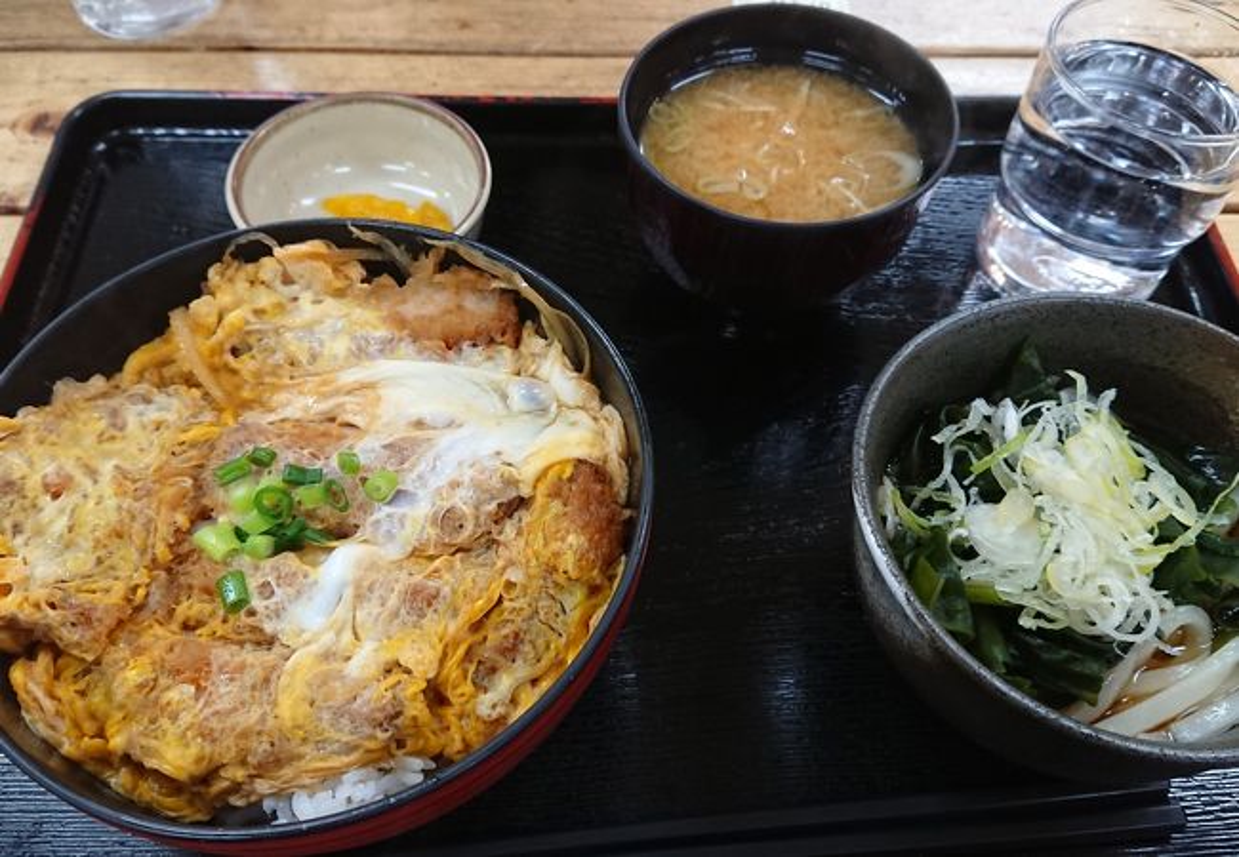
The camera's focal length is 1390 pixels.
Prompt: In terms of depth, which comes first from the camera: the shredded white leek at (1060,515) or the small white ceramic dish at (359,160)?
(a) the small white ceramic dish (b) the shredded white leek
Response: b

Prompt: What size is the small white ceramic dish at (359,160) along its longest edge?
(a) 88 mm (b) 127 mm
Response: a

